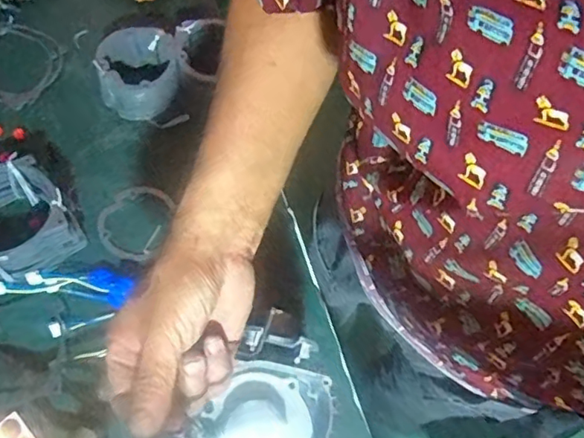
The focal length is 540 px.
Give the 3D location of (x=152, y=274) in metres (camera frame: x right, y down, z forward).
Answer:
(-0.090, 0.035, 0.348)

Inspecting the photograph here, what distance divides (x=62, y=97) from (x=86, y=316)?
0.314 m

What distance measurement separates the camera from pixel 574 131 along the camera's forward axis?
0.201 metres

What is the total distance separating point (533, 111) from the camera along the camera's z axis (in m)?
0.204

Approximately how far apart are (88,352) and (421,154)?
0.478 metres

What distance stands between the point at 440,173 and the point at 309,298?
452mm

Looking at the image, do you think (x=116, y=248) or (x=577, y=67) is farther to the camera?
(x=116, y=248)

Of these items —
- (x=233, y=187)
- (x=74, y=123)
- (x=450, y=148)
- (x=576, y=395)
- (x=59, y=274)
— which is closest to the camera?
(x=450, y=148)

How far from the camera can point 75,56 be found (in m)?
0.748

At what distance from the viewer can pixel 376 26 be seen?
253 millimetres

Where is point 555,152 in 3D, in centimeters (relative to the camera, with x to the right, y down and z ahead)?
(10.1, -2.6, 21.0)

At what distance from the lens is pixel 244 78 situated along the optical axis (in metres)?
0.370

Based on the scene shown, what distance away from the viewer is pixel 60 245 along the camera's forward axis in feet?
2.031

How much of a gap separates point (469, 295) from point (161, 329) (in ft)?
0.617

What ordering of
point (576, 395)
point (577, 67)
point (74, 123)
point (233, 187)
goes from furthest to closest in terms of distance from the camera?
point (74, 123) > point (233, 187) > point (576, 395) > point (577, 67)

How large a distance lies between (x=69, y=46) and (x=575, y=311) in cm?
72.5

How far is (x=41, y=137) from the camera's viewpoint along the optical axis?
2.313 feet

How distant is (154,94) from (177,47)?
0.074m

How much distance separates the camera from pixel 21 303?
62.2 cm

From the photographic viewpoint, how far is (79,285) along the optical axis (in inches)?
24.95

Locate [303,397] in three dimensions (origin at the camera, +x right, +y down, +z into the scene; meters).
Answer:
(0.009, 0.152, 0.472)

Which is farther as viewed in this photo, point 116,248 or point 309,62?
point 116,248

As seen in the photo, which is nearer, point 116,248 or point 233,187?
point 233,187
